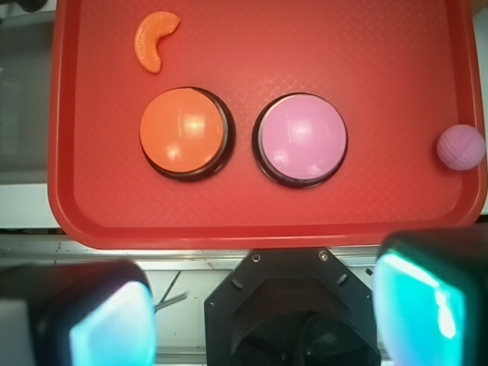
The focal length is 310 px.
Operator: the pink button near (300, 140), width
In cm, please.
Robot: 8.2 cm
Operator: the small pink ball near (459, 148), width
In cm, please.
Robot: 4.2 cm
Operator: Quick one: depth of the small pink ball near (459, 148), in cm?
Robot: 26.2 cm
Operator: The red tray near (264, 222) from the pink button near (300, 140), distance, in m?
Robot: 0.087 m
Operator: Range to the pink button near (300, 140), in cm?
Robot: 26.1 cm
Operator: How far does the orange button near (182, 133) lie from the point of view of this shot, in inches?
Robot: 10.2 in
